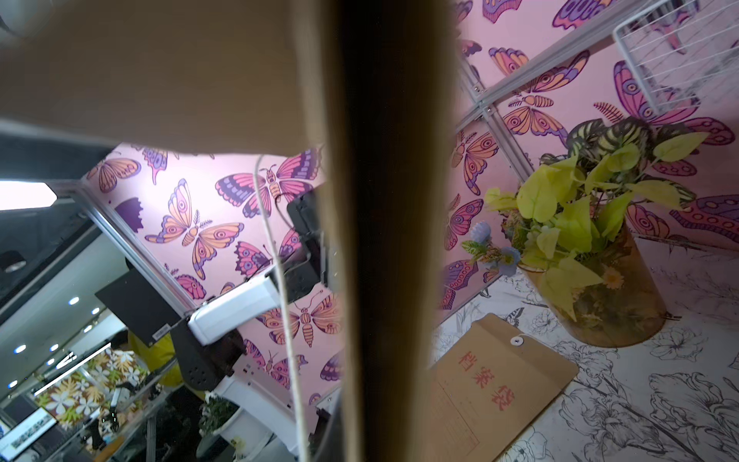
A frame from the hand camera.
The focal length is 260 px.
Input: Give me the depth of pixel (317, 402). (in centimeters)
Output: 85.4
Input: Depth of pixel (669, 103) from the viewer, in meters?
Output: 0.375
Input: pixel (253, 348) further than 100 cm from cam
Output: no
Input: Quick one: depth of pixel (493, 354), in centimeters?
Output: 54.7
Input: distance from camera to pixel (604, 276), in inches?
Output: 14.9
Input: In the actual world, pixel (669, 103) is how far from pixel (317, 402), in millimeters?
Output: 1039
